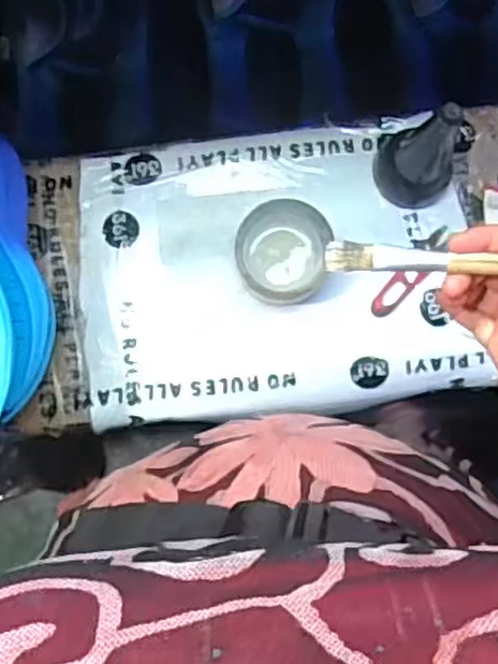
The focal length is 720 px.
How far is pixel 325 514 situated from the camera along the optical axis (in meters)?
0.333

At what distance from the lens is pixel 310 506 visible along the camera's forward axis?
33.5cm

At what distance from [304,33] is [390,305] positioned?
0.303m

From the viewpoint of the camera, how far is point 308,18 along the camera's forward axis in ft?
2.353

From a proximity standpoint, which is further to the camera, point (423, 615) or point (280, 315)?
point (280, 315)

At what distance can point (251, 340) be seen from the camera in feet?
2.086

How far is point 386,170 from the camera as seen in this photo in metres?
0.651

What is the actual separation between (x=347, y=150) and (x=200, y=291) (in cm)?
18.8

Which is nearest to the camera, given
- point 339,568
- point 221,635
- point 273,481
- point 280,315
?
point 221,635

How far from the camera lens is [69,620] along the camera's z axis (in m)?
0.223

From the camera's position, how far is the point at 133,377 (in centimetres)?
63.7

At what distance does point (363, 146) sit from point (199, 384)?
0.863 feet

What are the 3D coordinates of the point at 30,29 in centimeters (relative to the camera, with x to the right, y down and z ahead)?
(-20.4, -28.3, 66.9)

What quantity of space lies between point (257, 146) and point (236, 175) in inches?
1.28

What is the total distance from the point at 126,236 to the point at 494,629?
497mm

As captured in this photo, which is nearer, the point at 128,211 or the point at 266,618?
the point at 266,618

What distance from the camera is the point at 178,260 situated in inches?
25.44

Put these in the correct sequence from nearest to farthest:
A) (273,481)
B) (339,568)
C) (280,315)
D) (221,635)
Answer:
(221,635) → (339,568) → (273,481) → (280,315)

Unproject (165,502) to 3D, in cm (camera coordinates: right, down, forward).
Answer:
(-4.2, 8.6, 37.1)

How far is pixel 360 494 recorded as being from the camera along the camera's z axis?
1.151 feet

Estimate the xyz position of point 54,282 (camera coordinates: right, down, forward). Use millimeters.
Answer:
(-173, -45, 647)

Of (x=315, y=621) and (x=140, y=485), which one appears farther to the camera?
(x=140, y=485)
